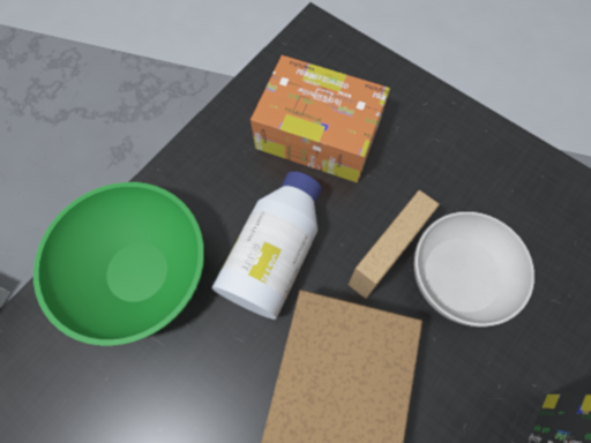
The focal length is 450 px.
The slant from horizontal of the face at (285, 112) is 0°.
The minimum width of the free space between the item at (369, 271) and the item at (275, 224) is 1.5in.
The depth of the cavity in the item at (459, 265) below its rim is 1.0in.
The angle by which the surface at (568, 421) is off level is 90°.
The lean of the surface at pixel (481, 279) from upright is 90°.
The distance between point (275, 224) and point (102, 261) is 5.7in.
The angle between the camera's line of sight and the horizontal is 70°.
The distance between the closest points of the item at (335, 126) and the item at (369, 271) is 1.9in.
